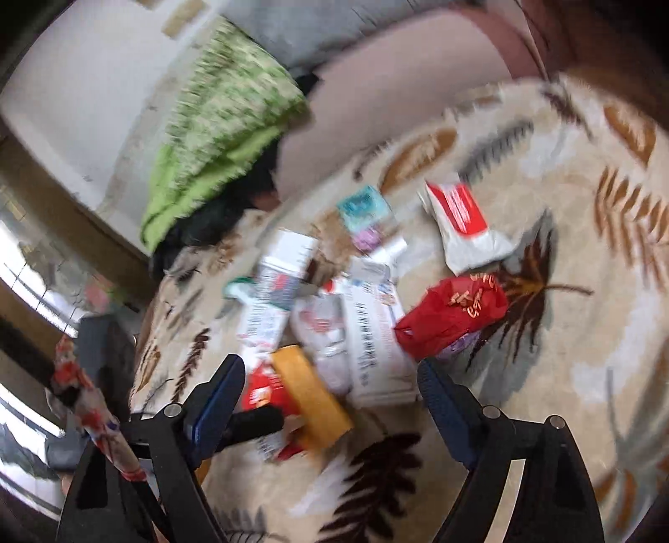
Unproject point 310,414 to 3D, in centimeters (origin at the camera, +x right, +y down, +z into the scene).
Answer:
(-1.3, 8.3, 15.6)

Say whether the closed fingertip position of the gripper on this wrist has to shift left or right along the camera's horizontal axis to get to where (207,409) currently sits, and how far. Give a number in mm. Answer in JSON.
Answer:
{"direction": "left", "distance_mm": 43}

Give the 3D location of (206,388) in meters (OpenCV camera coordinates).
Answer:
(-0.046, 0.037, 0.083)

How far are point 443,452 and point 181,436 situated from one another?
0.464 feet

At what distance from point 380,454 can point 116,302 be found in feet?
4.412

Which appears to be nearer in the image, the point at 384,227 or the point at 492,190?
the point at 492,190

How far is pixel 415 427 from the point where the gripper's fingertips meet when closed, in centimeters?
7.9

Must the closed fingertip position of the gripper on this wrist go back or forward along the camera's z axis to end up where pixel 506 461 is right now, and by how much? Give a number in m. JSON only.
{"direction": "back", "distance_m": 0.083}

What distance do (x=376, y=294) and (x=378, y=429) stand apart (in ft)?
0.337

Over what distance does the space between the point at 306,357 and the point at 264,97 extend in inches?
19.40

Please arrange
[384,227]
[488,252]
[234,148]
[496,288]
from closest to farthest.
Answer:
1. [496,288]
2. [488,252]
3. [384,227]
4. [234,148]

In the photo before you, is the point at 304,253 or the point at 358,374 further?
the point at 304,253

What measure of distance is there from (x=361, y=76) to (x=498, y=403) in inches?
22.19

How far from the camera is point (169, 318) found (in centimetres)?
62.3

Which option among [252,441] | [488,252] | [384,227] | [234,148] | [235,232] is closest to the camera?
[488,252]

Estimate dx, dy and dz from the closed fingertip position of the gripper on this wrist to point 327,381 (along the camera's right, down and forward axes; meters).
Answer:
(-0.003, 0.032, 0.054)

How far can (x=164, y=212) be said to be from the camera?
60.8 cm

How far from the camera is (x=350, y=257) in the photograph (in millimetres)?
290

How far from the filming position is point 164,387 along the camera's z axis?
414 millimetres

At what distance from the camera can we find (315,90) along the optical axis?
42.6 centimetres

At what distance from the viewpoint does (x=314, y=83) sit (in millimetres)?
423

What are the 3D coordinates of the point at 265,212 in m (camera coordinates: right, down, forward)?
(-0.158, -0.186, 0.594)

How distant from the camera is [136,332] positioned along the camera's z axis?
3.265 feet

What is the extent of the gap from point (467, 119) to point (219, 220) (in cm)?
58.2

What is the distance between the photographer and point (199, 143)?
18.98 inches

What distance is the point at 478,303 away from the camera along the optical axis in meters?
0.145

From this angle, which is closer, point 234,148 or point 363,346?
point 363,346
